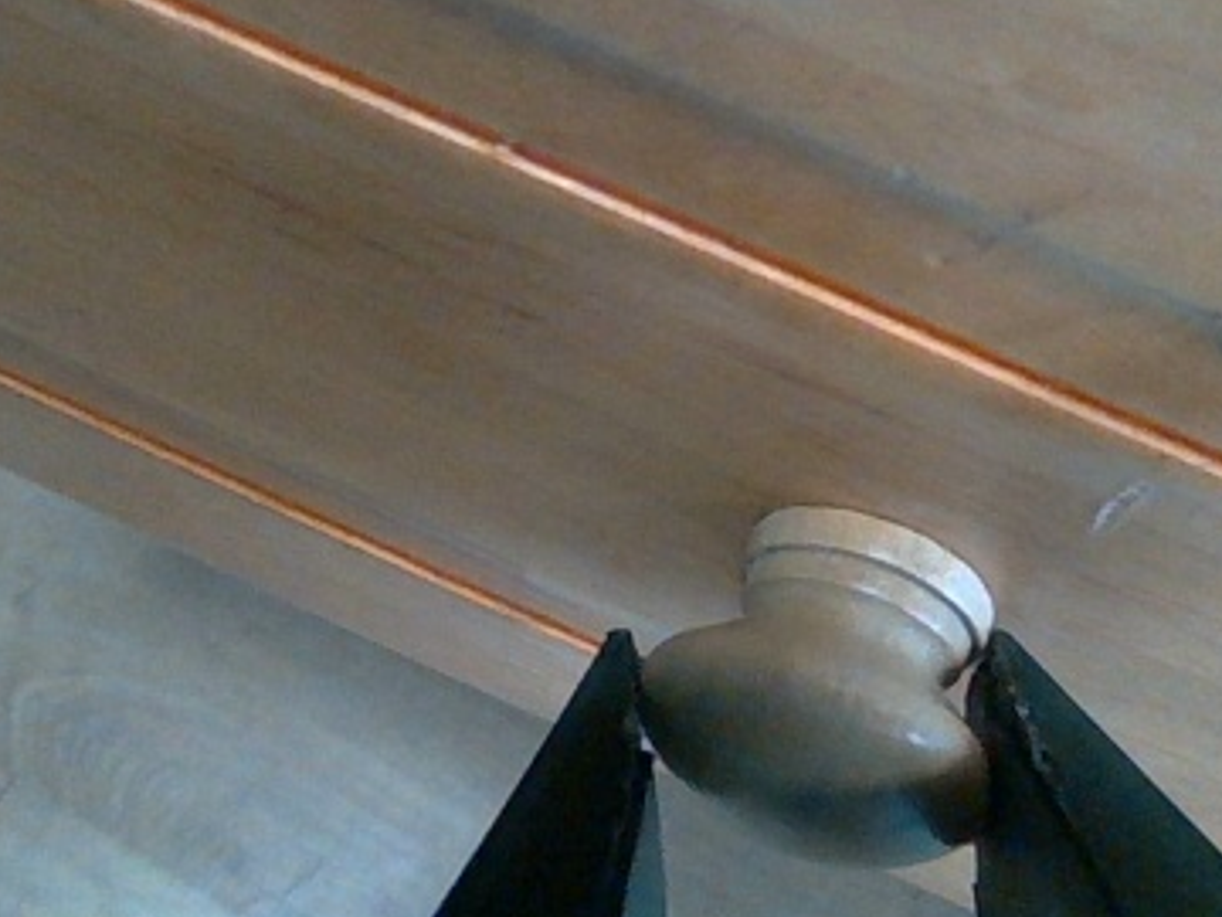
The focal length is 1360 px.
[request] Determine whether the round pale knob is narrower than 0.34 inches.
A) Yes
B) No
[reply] B)
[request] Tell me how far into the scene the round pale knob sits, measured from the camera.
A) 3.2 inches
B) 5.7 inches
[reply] A)
